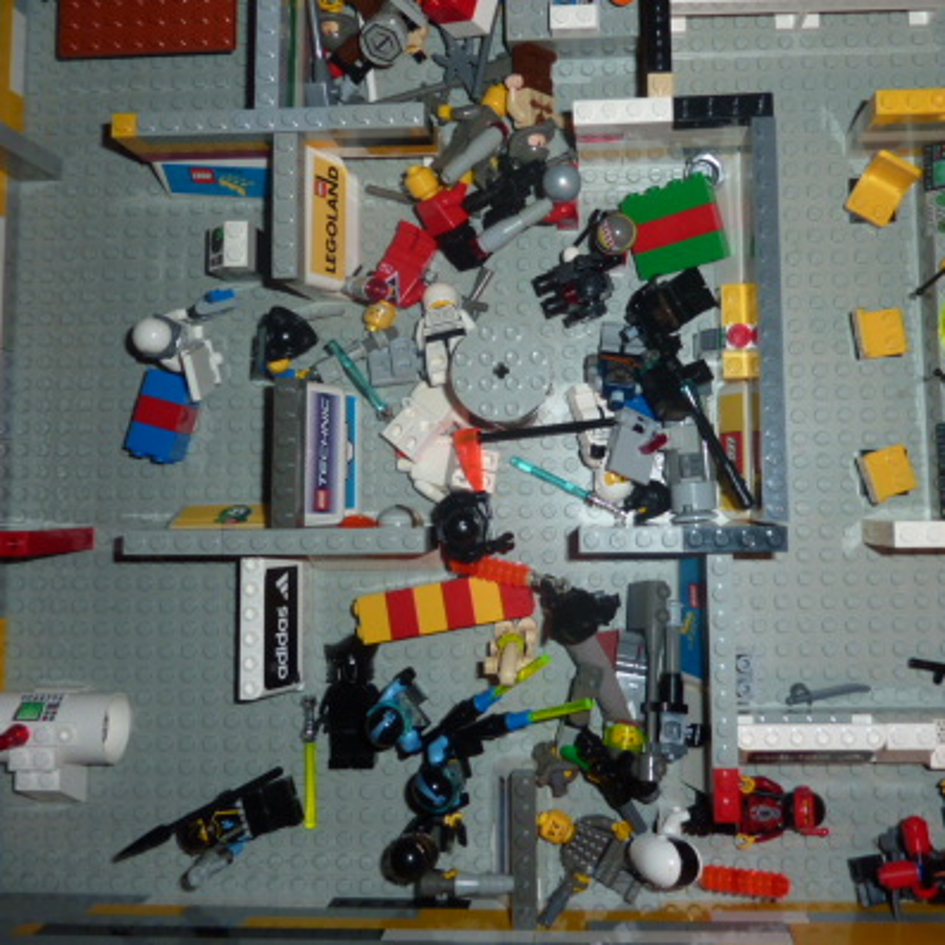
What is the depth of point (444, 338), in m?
0.371
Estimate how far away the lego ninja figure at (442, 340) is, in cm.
37.7
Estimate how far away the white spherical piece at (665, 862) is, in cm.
36.6
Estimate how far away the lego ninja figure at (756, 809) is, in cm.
36.6
